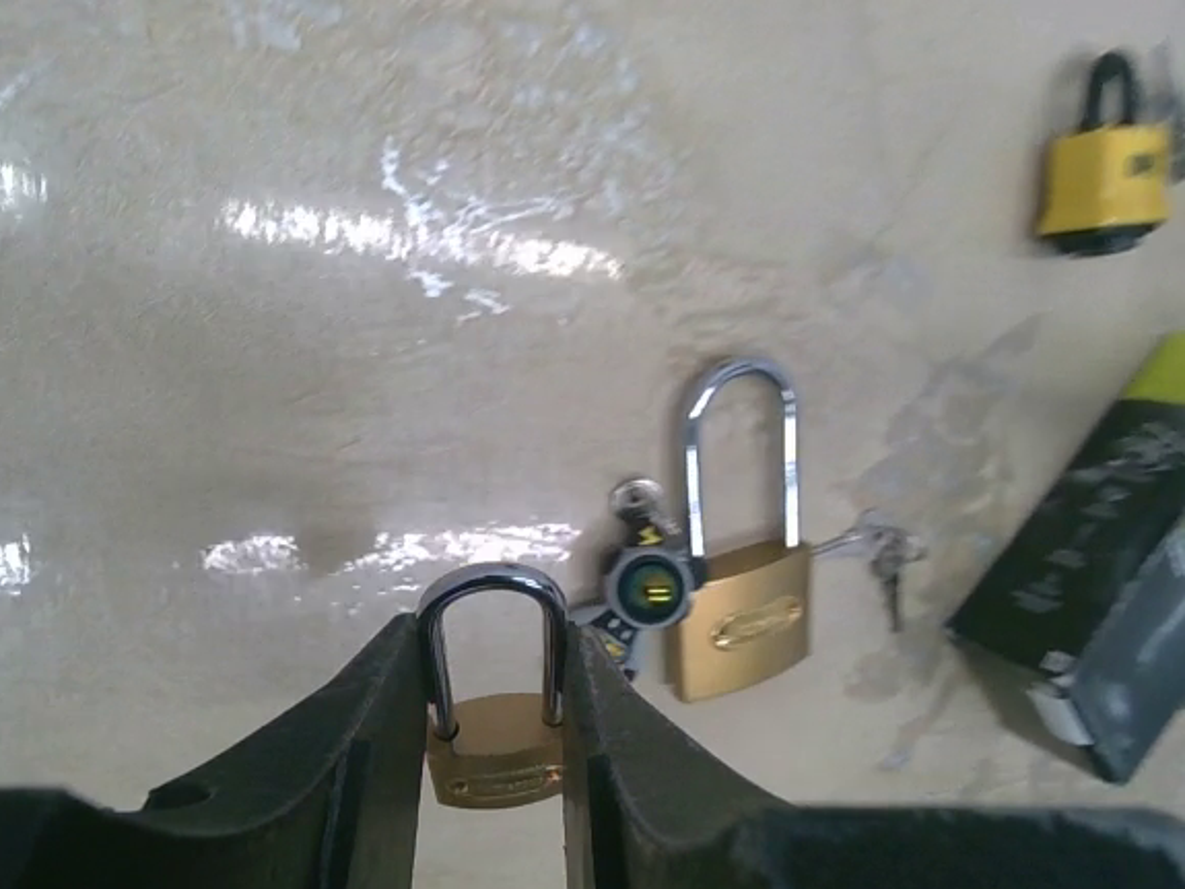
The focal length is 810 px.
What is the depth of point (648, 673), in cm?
27.9
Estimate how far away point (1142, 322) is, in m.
0.359
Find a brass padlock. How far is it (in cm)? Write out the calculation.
Pixel: (742, 634)
Edge pixels: (738, 687), (746, 359)
Apparent size = sqrt((746 - 738)^2 + (687 - 359)^2) = 328 px
Physical size: about 11.2 cm
Distance from the camera = focal length * physical size / apparent size = 810 * 11.2 / 328 = 27.7 cm
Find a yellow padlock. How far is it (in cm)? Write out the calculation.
Pixel: (1105, 196)
Edge pixels: (1098, 253), (1126, 55)
Apparent size = sqrt((1126 - 1098)^2 + (253 - 55)^2) = 200 px
Physical size: about 7.2 cm
Distance from the camera = focal length * physical size / apparent size = 810 * 7.2 / 200 = 29.2 cm
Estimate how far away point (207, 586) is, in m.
0.206
